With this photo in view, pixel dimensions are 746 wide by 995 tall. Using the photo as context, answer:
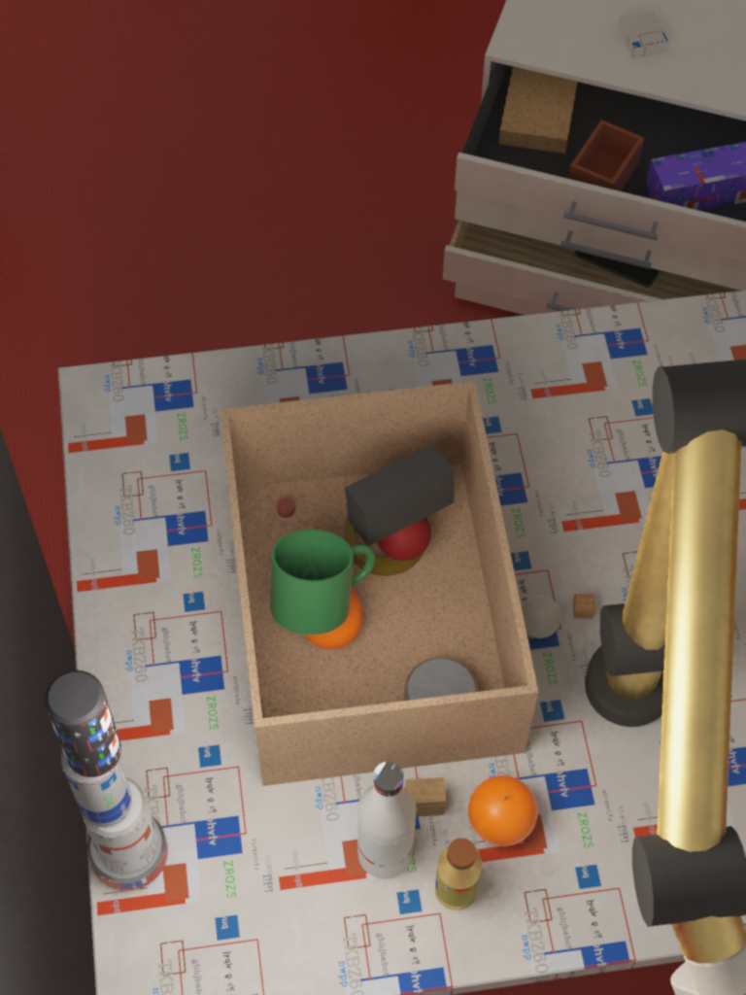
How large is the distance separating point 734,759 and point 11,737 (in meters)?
0.87

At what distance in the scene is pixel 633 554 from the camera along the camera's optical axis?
2.04 meters

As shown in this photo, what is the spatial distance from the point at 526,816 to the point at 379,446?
496 mm

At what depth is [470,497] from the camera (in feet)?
6.74

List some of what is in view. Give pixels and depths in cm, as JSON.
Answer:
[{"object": "block", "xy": [427, 796], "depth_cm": 183.7}, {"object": "mug", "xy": [314, 597], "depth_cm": 182.9}]

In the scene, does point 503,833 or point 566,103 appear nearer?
point 503,833

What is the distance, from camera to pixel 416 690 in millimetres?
1908

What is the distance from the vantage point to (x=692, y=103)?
113.21 inches

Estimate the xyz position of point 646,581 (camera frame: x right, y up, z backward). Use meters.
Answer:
(0.278, -0.085, -1.701)

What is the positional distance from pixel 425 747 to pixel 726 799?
18.65 inches

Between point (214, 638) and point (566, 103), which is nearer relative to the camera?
point (214, 638)

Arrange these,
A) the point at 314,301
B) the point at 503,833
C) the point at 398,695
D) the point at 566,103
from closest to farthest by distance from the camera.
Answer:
the point at 503,833, the point at 398,695, the point at 566,103, the point at 314,301

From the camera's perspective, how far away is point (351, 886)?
1.83 meters

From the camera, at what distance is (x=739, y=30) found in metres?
2.96

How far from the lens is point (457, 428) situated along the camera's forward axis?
2.03 m

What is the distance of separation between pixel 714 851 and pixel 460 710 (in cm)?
40.6

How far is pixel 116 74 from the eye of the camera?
140.95 inches

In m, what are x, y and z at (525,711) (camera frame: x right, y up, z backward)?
(0.165, -0.231, -1.806)
